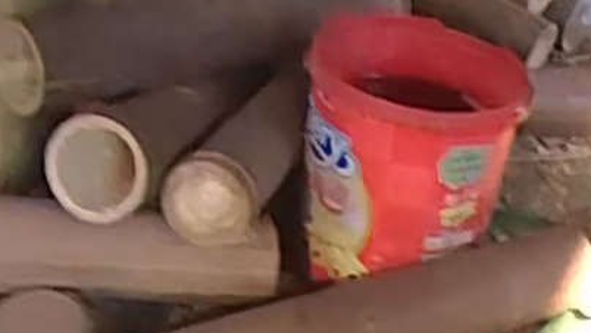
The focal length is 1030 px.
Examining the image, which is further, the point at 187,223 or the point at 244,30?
the point at 244,30

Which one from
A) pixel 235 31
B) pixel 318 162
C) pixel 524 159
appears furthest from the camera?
pixel 524 159

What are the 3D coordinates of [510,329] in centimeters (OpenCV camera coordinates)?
(13.7, 10.3, 64.6)

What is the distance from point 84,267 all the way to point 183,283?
59 mm

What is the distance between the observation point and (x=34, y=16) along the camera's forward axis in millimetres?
636

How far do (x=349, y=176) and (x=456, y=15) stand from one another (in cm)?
36.7

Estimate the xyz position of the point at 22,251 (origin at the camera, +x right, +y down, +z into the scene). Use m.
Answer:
(-0.153, 0.048, 0.592)

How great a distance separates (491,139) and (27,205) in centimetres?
27.5

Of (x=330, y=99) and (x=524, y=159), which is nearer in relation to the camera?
(x=330, y=99)

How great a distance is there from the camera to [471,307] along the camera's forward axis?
0.636 meters

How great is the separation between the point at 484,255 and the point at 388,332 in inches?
3.78

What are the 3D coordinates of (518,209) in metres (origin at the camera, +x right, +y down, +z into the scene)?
(0.175, 0.034, 0.801)

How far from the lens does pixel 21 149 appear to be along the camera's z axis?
678mm

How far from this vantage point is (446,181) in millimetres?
626

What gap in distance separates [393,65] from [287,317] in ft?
0.728

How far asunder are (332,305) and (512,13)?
45.2 centimetres

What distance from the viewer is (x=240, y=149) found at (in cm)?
69.5

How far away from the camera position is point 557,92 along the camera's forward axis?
0.860 m

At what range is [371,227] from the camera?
64.3 cm

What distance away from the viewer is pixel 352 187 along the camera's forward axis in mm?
638

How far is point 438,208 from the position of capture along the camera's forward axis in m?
0.639

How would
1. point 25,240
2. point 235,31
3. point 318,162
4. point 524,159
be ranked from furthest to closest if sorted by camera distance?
point 524,159
point 235,31
point 318,162
point 25,240
